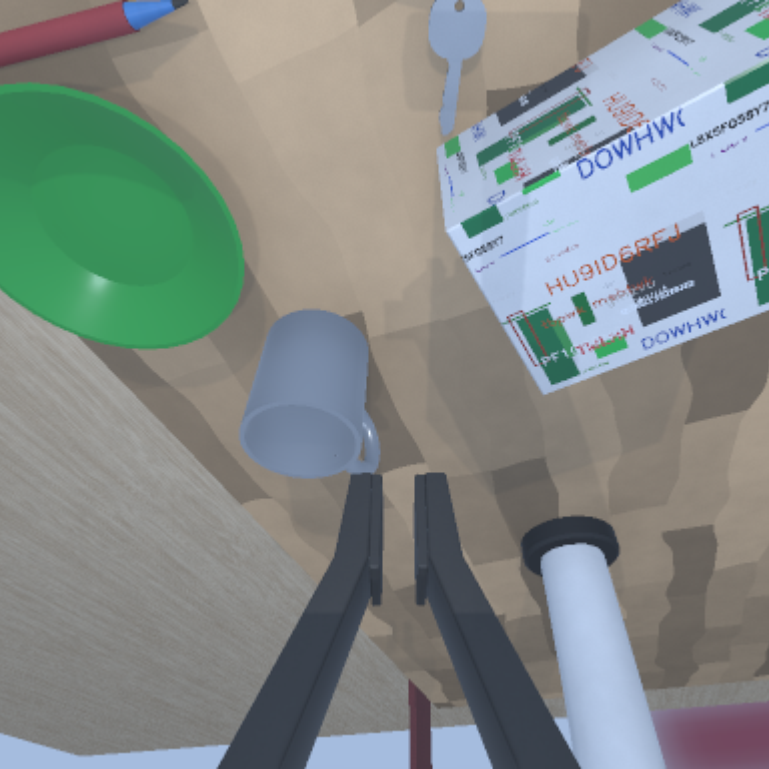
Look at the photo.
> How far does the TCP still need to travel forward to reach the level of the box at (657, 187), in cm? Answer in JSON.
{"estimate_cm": 10.8}
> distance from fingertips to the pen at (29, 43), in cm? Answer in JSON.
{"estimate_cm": 24.0}
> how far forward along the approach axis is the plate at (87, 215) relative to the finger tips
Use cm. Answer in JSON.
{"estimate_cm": 18.9}
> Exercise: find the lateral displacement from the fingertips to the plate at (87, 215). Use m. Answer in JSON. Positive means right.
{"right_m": -0.161}
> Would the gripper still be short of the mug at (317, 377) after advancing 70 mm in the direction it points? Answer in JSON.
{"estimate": true}
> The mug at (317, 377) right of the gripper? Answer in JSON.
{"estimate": false}
